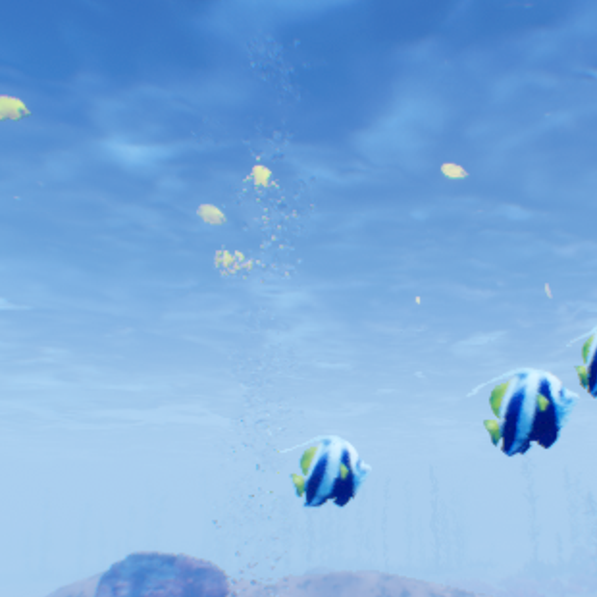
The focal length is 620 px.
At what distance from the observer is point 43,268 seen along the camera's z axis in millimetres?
22776

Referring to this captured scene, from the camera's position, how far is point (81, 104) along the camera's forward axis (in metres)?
14.4

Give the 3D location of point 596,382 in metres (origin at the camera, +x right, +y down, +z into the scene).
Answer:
(2.02, 0.55, 3.87)

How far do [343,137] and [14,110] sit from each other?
254 inches

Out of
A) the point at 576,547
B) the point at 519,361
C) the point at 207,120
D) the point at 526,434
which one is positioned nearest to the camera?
the point at 526,434

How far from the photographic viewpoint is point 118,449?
248 ft

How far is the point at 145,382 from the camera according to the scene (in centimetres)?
3956

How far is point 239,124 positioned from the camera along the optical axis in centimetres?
1453

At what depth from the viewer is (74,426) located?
5729cm

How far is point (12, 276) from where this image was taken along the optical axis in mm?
23541

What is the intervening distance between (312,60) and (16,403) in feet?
134

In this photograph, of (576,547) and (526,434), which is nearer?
(526,434)

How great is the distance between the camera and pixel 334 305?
2525 centimetres

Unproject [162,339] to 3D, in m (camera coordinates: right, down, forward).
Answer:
(-6.00, 2.17, 30.59)

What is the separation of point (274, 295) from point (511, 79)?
1366cm

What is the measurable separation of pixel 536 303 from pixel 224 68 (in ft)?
53.3

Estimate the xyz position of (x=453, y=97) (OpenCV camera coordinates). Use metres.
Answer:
(3.23, -3.99, 13.07)

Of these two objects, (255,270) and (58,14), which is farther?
(255,270)

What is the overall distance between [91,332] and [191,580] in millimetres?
21464

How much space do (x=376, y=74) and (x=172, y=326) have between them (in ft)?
59.5

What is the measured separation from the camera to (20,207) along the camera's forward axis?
1873cm

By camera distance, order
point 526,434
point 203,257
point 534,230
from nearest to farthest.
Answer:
point 526,434 < point 534,230 < point 203,257

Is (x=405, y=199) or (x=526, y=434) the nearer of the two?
(x=526, y=434)
